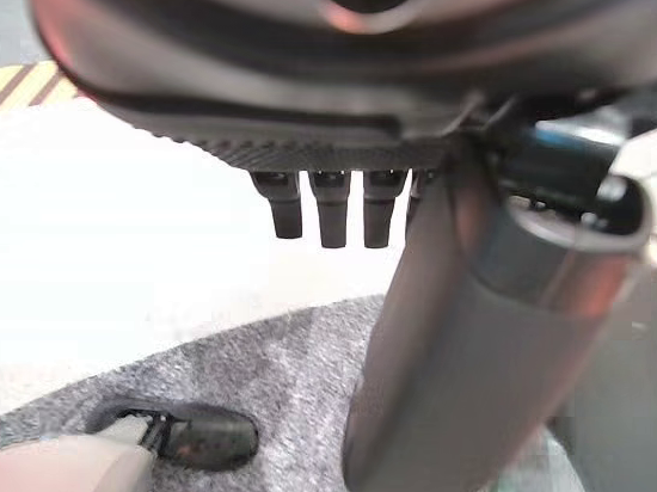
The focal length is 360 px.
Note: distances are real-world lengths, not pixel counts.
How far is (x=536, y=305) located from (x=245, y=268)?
522 mm

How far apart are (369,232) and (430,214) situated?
0.421 ft

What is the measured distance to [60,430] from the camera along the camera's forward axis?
1.466ft

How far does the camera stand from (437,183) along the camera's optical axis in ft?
0.197

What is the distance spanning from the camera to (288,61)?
4.8 cm

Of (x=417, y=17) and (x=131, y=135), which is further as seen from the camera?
(x=131, y=135)

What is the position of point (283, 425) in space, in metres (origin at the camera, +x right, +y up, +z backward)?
(-0.059, -0.240, -0.478)

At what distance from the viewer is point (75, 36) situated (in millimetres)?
50

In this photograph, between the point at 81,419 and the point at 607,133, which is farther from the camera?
the point at 81,419

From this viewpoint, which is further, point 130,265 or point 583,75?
point 130,265

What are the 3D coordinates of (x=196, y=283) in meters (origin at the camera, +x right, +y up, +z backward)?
(-0.185, -0.055, -0.527)

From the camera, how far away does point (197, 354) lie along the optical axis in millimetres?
495

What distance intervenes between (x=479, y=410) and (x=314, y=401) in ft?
1.562

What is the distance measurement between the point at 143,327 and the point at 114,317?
3.9 centimetres

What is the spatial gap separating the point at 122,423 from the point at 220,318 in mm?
159

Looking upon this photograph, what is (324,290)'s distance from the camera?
21.68 inches

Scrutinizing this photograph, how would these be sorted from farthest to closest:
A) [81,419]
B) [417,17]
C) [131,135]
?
[131,135], [81,419], [417,17]

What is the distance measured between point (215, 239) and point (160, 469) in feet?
0.993

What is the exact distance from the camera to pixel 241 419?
464 millimetres

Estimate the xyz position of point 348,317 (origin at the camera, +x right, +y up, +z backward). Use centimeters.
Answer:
(3.0, -10.9, -53.8)

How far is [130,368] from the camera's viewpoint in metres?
0.479

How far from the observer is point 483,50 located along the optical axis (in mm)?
44

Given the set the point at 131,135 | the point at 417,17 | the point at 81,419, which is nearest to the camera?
the point at 417,17
